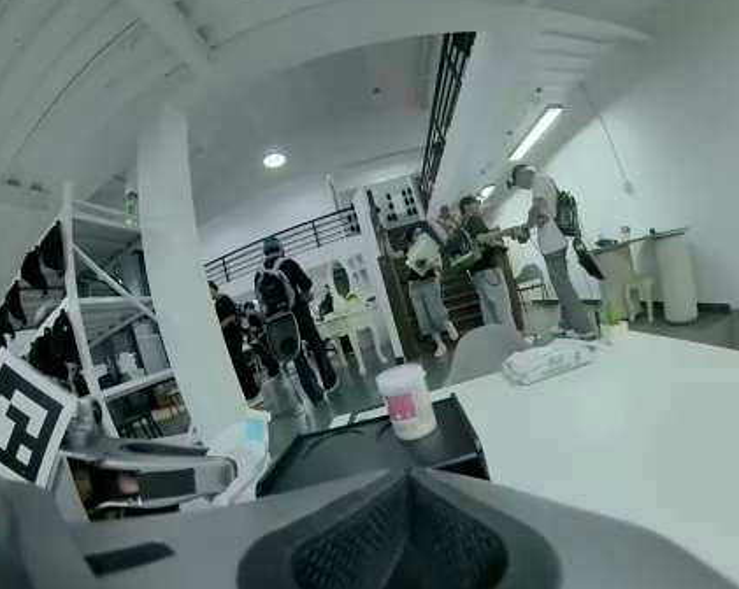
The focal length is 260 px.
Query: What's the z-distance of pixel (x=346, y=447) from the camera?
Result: Approx. 296mm
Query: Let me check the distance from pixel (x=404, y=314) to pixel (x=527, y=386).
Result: Approx. 2825mm
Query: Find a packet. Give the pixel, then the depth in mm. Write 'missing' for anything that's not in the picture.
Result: (x=243, y=454), 180mm
